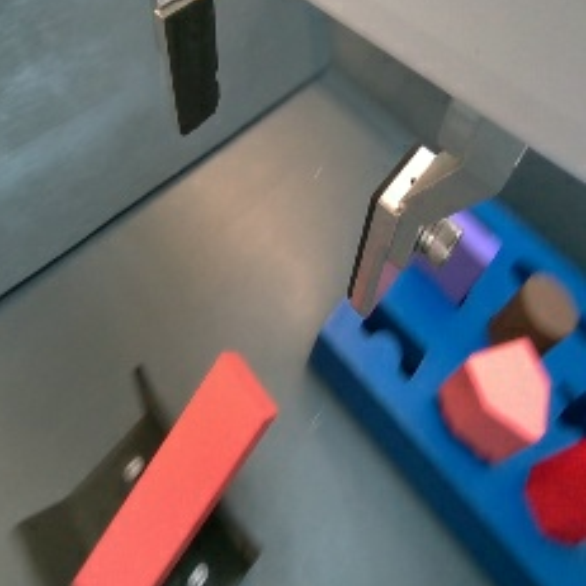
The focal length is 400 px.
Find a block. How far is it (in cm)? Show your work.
Location: (178, 475)
Opposite edges: (147, 467), (211, 509)
Span in pixels = √((211 − 147)² + (509 − 467)²) = 77 px
Actual span ≈ 4.5 cm
Distance from the camera = focal length × actual span / span in pixels = 400 × 4.5 / 77 = 23.4 cm
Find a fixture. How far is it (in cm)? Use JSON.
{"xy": [84, 521], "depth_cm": 28.5}
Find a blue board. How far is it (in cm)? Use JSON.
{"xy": [419, 412], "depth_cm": 30.5}
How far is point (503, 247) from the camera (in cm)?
39.1
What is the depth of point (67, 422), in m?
0.319
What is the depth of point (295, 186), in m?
0.462
